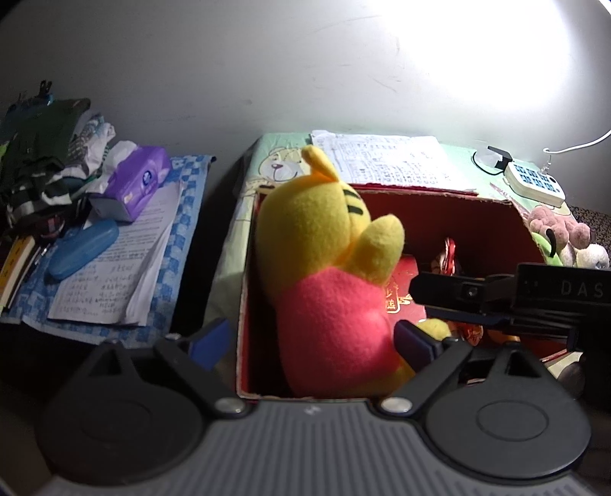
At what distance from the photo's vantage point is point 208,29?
0.395 meters

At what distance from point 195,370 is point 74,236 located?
1.575ft

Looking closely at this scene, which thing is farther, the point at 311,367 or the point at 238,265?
the point at 238,265

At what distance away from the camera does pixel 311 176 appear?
193 mm

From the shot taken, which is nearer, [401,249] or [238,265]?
[401,249]

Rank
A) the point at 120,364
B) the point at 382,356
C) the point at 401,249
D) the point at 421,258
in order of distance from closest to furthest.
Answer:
1. the point at 120,364
2. the point at 382,356
3. the point at 401,249
4. the point at 421,258

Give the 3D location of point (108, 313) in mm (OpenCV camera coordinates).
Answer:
(-278, 82, 303)

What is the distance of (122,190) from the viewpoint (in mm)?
379

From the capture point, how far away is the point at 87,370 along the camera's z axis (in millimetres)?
62

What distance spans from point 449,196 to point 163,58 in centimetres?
59.5

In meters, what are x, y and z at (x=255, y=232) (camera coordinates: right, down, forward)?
(-0.044, -0.016, 0.210)

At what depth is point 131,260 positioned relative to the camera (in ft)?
1.204

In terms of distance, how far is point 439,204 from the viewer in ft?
0.910

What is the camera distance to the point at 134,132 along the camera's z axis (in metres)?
0.553

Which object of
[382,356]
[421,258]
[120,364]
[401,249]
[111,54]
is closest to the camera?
[120,364]

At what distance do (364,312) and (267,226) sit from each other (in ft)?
0.293

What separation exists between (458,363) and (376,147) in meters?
0.536

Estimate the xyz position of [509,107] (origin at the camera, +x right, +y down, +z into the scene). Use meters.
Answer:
(0.486, -0.362, 0.511)

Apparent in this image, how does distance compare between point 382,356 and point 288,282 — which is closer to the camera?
point 382,356

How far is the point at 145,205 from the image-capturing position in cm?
44.1

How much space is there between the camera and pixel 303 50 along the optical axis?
1.482 feet

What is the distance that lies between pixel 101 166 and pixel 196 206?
22.3 cm

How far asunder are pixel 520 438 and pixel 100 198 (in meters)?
0.547
